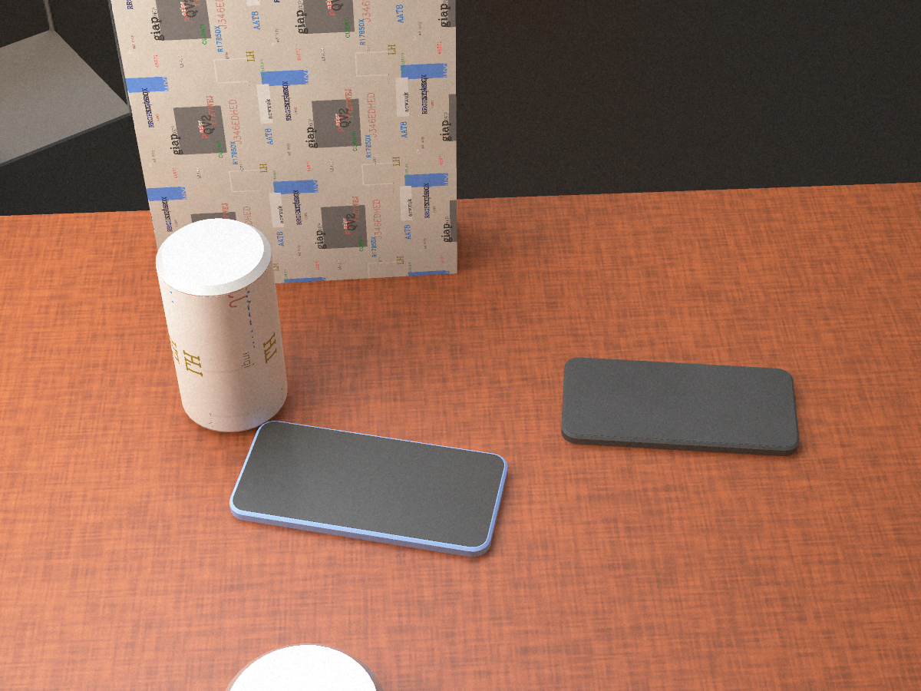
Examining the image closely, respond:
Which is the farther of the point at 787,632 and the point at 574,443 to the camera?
the point at 574,443

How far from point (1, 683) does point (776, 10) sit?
2.036 metres

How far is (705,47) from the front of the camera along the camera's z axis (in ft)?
8.117

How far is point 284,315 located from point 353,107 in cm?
15.6

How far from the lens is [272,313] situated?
897mm

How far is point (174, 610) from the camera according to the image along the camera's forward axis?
2.784ft

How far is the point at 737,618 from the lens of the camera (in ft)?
2.769

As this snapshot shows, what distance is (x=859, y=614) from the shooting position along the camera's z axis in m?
0.846

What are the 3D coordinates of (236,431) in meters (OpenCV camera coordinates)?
(-0.137, 0.052, 0.937)

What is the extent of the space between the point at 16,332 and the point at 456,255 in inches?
11.57

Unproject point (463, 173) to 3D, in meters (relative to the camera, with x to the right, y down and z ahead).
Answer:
(0.004, -0.251, 2.246)

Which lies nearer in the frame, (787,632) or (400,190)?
(787,632)

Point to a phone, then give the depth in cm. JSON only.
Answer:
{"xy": [371, 488], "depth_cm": 90.0}

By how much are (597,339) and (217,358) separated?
25.4cm

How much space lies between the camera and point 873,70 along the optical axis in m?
2.429

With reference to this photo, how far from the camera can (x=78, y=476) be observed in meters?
0.918

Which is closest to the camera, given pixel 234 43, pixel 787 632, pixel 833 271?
pixel 787 632

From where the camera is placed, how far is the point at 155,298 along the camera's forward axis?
1.028 m
